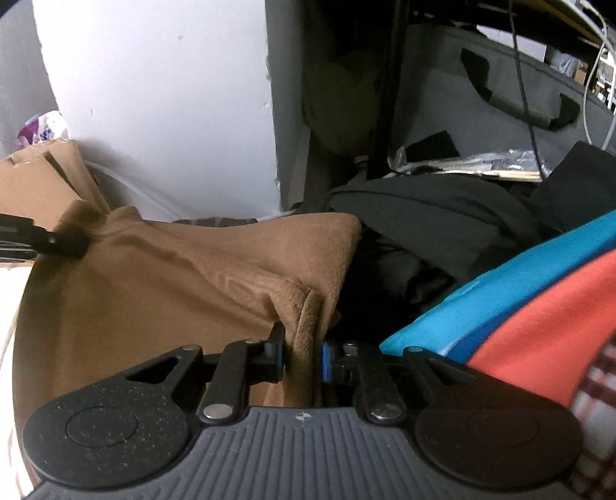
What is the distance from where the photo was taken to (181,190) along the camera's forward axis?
0.271 meters

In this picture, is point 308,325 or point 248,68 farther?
point 248,68

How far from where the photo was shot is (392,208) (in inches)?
6.90

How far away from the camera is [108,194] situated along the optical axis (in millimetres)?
270

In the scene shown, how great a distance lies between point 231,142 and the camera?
230 mm

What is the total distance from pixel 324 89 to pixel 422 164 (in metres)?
0.201

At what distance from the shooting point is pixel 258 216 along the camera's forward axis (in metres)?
0.294

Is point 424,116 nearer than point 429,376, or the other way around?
point 429,376

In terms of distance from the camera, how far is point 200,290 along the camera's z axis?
0.168 m

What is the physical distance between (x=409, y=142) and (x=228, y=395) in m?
0.385

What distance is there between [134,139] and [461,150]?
1.270ft

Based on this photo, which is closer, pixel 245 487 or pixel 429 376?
pixel 245 487

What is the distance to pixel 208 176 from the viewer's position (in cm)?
25.8

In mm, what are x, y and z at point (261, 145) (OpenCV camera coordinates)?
(-36, -96, 232)

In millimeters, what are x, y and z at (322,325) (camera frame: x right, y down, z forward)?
(8, 28, 116)

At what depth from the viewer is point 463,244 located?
14.7 cm

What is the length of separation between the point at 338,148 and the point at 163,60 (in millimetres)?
335

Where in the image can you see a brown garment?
(162, 292)
